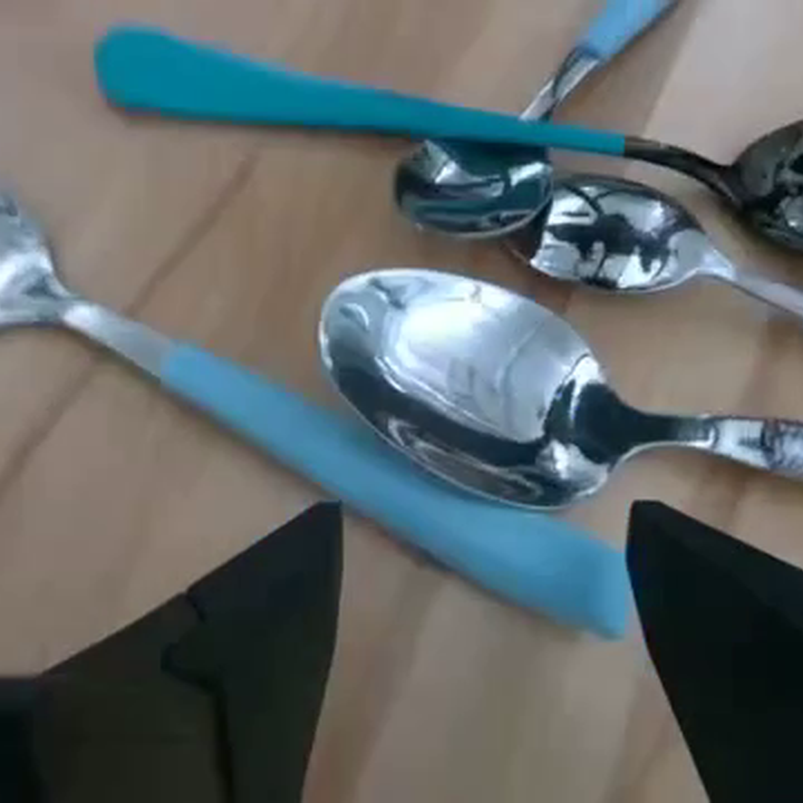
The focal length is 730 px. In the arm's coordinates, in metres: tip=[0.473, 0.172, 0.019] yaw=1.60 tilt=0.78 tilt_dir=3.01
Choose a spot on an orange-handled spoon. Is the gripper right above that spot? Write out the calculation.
Orange-handled spoon: at (545, 420)
Where the gripper would land: (470, 543)
Error right in the picture ≈ 0.010 m
Error up in the picture ≈ 0.018 m
Picture right, in the arm's axes = (cos(yaw), sin(yaw)) = (cos(1.60), sin(1.60)) = (-0.029, 1.000)
Picture up, in the arm's axes = (-sin(yaw), cos(yaw)) = (-1.000, -0.029)
Move = error right · picture right + error up · picture up = 0.010 · (-0.029, 1.000) + 0.018 · (-1.000, -0.029) = (-0.018, 0.009) m
Goal = tip + move = (0.473, 0.172) + (-0.018, 0.009) = (0.455, 0.181) m
Length of the move = √((-0.018)² + 0.009²) = 0.02012 m
Lined up (within 0.02 m)? 0.02012 ≥ 0.02, so no
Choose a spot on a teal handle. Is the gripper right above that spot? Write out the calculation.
Teal handle: at (344, 101)
Where the gripper would land: (470, 543)
Error right in the picture ≈ -0.024 m
Error up in the picture ≈ 0.091 m
Picture right, in the arm's axes = (cos(yaw), sin(yaw)) = (cos(1.60), sin(1.60)) = (-0.029, 1.000)
Picture up, in the arm's axes = (-sin(yaw), cos(yaw)) = (-1.000, -0.029)
Move = error right · picture right + error up · picture up = -0.024 · (-0.029, 1.000) + 0.091 · (-1.000, -0.029) = (-0.090, -0.027) m
Goal = tip + move = (0.473, 0.172) + (-0.090, -0.027) = (0.383, 0.145) m
Length of the move = √((-0.090)² + (-0.027)²) = 0.094 m
Lined up (within 0.02 m)? 0.094 ≥ 0.02, so no
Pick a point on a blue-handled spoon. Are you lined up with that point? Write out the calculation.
Blue-handled spoon: at (143, 355)
Where the gripper would land: (470, 543)
Error right in the picture ≈ -0.056 m
Error up in the picture ≈ 0.031 m
Picture right, in the arm's axes = (cos(yaw), sin(yaw)) = (cos(1.60), sin(1.60)) = (-0.029, 1.000)
Picture up, in the arm's axes = (-sin(yaw), cos(yaw)) = (-1.000, -0.029)
Move = error right · picture right + error up · picture up = -0.056 · (-0.029, 1.000) + 0.031 · (-1.000, -0.029) = (-0.029, -0.057) m
Goal = tip + move = (0.473, 0.172) + (-0.029, -0.057) = (0.444, 0.115) m
Length of the move = √((-0.029)² + (-0.057)²) = 0.064 m
Lined up (within 0.02 m)? 0.064 ≥ 0.02, so no
